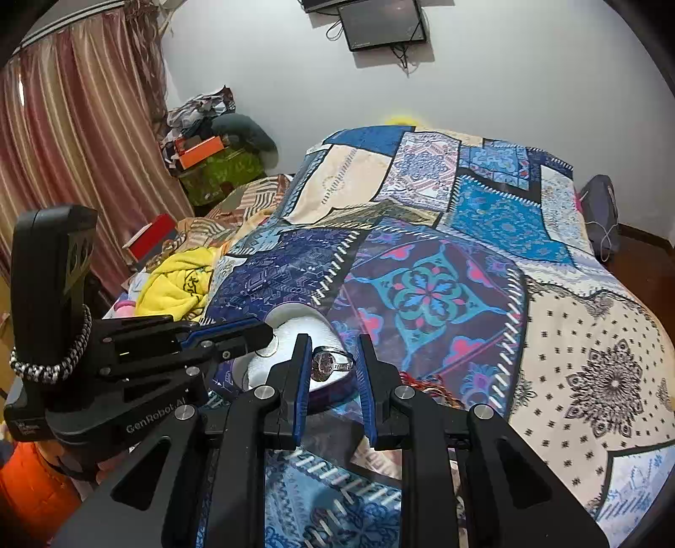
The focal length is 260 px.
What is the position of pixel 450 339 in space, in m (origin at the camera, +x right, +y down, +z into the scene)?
(0.109, 0.054, 0.212)

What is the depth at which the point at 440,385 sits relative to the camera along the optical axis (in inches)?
7.67

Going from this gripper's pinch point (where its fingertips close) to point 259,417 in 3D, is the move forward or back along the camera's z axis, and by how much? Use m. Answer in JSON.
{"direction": "back", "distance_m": 0.061}

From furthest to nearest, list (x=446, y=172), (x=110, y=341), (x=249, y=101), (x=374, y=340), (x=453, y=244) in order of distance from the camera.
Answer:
(x=249, y=101) → (x=446, y=172) → (x=453, y=244) → (x=374, y=340) → (x=110, y=341)

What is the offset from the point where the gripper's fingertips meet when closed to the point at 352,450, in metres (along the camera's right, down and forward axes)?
(0.017, 0.096, 0.040)

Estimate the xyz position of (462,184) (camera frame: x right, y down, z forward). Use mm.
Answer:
(298, -212, 503)

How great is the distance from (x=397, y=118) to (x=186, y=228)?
118.9 centimetres

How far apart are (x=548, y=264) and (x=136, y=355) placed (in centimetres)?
48.2

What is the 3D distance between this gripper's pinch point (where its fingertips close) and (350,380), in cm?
9.2

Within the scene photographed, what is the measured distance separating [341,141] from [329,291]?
0.548 meters

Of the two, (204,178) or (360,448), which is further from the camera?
(204,178)

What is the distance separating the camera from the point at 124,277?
136.4 centimetres

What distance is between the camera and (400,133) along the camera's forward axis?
653mm

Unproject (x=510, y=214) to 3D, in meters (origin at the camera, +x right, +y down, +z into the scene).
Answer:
(0.386, -0.137, 0.446)

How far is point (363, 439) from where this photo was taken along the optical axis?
0.175 meters

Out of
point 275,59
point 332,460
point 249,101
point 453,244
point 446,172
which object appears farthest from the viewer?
point 249,101

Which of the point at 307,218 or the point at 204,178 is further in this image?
the point at 204,178

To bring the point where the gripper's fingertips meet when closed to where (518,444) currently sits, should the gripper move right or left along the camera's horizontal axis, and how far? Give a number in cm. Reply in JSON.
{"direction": "right", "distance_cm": 5.2}

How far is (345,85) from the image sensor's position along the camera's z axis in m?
1.153

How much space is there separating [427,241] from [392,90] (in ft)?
4.084

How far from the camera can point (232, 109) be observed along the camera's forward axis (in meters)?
1.458

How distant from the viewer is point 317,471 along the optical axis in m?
0.156

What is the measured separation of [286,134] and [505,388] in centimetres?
176.9

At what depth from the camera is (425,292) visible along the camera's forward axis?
244mm

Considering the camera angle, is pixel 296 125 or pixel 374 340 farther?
pixel 296 125

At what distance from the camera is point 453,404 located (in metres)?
0.177

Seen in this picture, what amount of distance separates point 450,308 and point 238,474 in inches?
8.95
